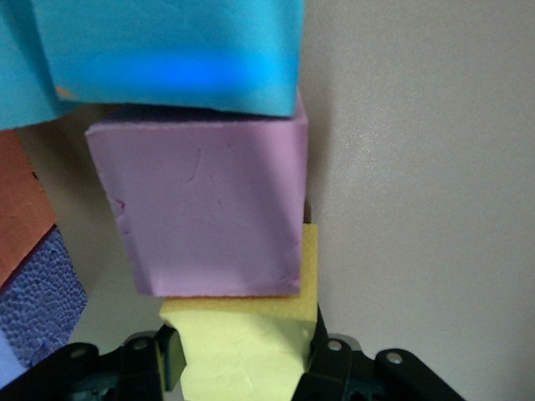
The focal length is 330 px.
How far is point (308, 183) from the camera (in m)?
0.157
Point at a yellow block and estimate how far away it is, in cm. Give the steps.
Location: (246, 344)
Edge pixels: (160, 312), (316, 312)
Apparent size = 316 − 160 = 156 px
True size ≈ 5.8 cm
Depth = focal length × true size / apparent size = 330 × 5.8 / 156 = 12.3 cm
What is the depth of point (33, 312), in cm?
15.0
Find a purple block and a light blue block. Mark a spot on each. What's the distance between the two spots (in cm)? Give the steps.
Purple block: at (203, 184), depth ≈ 9.4 cm
Light blue block: at (220, 54), depth ≈ 7.5 cm
Offset across the image ≈ 3.0 cm
Depth offset = 9.4 − 7.5 = 1.9 cm
Straight-line distance = √(offset across the image² + depth offset²) = √(3.0² + 1.9²) = 3.6 cm
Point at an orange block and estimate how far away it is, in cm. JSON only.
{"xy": [27, 213], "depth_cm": 14.9}
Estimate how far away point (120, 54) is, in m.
0.076
